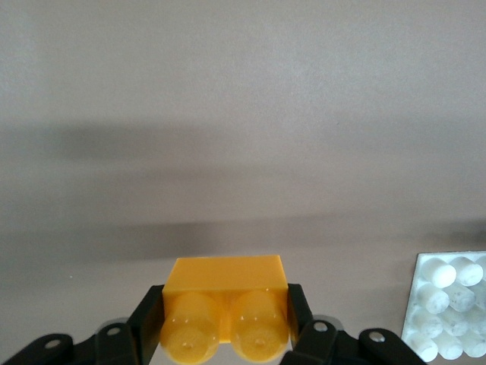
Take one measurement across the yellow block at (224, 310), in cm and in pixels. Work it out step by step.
Actual span: about 4.8 cm
Opposite edges: (223, 257), (225, 342)
Apparent span = sqrt((225 - 223)^2 + (342 - 257)^2) = 85 px
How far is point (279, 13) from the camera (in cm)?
23.7
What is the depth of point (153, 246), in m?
0.275
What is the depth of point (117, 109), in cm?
24.0
